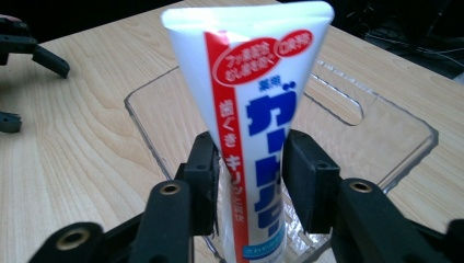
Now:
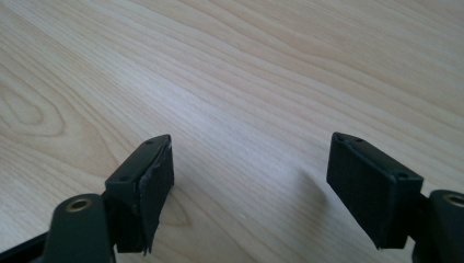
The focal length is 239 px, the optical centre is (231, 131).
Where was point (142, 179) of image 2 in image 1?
on the gripper
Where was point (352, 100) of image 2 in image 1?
out of view
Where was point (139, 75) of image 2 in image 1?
out of view
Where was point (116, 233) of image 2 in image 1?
on the gripper
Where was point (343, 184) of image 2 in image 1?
on the gripper
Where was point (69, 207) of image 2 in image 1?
on the gripper
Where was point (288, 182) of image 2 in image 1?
out of view
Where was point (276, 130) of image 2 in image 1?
out of view
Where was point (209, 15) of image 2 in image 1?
out of view
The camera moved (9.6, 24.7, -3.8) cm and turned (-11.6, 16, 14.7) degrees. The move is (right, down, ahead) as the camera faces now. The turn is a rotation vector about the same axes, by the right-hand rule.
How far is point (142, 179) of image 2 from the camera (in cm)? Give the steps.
Same point in image 1: it moves with the camera, so can't triangulate
Depth: about 6.6 cm
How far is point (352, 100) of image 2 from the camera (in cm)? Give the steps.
Same point in image 1: out of view, so can't triangulate
Depth: about 14.2 cm
